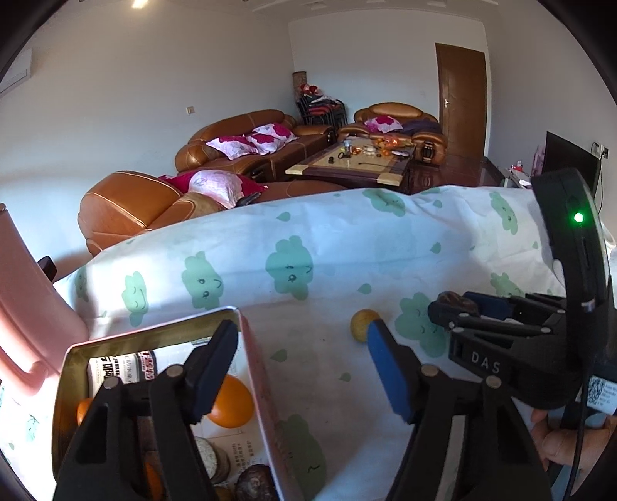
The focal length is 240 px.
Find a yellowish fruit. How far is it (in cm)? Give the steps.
Location: (358, 326)
Edges: (354, 337), (371, 309)
Apparent span = √((371 - 354)² + (337 - 309)²) = 33 px
Actual span ≈ 2.6 cm
Depth = focal length × actual span / apparent span = 240 × 2.6 / 33 = 18.9 cm
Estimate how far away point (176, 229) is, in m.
0.243
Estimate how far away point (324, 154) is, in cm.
180.1
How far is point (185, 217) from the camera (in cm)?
88.5
